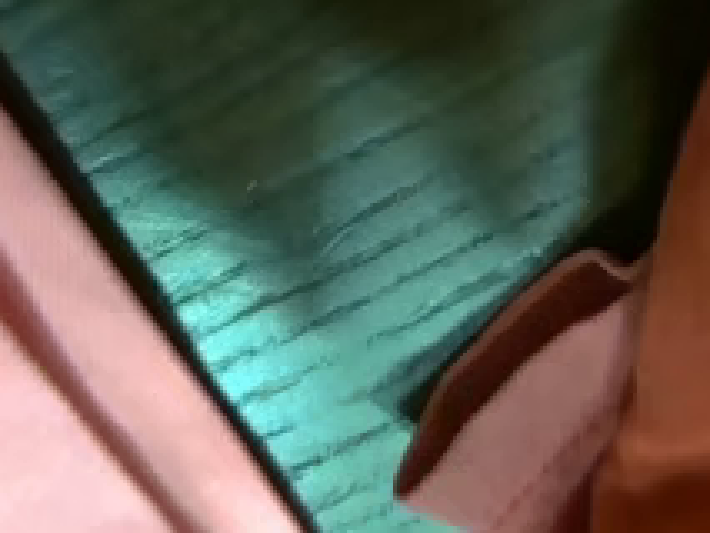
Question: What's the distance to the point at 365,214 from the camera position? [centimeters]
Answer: ~11.1 centimeters

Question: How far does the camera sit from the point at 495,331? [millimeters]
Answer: ~116 millimeters

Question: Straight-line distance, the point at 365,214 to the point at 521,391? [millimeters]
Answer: ~25 millimeters

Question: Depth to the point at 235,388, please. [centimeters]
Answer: ~12.0 centimeters

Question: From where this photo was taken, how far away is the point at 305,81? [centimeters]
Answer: ~10.4 centimeters

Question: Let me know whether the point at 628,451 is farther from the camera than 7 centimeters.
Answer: yes

